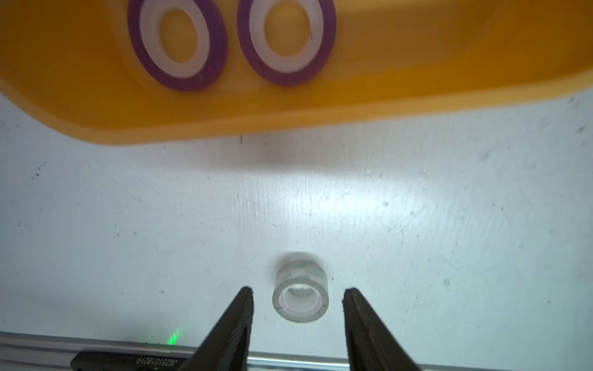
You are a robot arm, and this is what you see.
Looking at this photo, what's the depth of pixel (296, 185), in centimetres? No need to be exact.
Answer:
~15 centimetres.
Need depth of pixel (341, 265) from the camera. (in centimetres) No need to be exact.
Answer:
~17 centimetres.
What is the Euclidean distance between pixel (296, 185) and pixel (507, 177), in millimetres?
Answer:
~144 millimetres.
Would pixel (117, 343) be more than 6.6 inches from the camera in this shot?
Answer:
Yes.
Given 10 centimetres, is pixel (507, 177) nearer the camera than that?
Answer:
No.
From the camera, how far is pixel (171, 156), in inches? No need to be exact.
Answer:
~6 inches.
